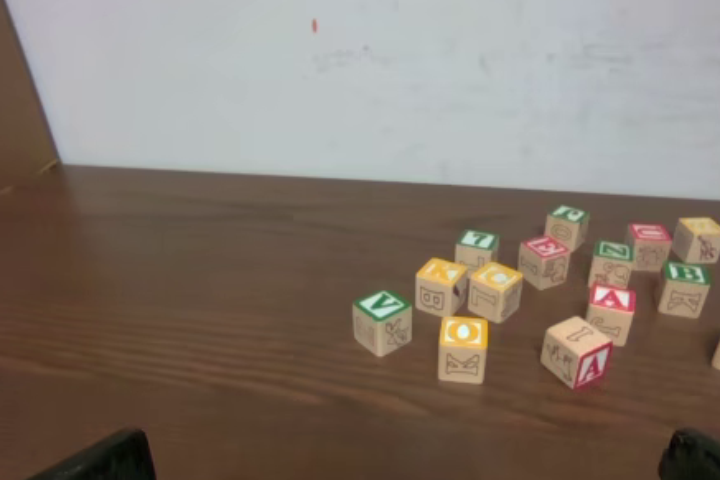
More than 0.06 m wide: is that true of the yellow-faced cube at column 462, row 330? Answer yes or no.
no
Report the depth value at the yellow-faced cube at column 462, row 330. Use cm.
Estimated at 34.0 cm.
